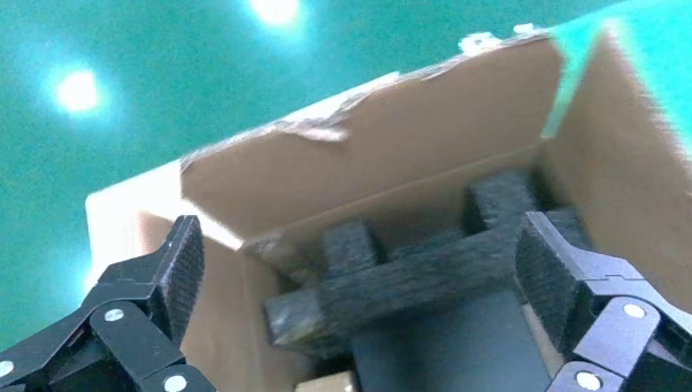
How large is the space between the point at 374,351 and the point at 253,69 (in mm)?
298

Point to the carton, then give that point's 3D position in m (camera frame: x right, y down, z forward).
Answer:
(390, 159), at (0.029, -0.024, 0.336)

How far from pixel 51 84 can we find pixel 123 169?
5.83 inches

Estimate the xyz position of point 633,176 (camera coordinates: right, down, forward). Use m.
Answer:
(0.162, -0.011, 0.288)

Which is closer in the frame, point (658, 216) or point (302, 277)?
point (658, 216)

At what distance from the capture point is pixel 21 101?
550mm

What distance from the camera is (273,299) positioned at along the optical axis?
1.271 ft

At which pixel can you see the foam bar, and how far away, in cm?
(413, 278), 35.4 cm

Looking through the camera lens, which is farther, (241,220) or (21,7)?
(21,7)

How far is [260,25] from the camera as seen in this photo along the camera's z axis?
20.36 inches

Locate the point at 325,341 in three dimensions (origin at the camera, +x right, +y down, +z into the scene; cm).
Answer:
(-1.7, 11.7, 39.8)

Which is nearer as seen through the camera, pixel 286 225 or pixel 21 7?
pixel 286 225

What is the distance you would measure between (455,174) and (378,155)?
7.0 cm

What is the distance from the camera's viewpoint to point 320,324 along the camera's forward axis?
369 millimetres

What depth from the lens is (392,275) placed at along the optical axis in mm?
356

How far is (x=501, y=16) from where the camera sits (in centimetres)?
47.3

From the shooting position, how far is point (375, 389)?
39.3cm

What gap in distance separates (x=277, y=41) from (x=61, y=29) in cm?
26.6

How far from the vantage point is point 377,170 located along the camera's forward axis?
1.127 feet
